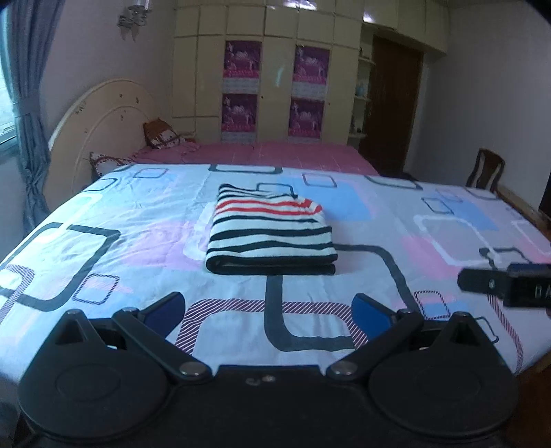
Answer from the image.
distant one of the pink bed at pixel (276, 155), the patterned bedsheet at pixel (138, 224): the pink bed
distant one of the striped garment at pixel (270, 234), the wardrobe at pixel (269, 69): the wardrobe
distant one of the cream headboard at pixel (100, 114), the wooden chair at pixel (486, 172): the wooden chair
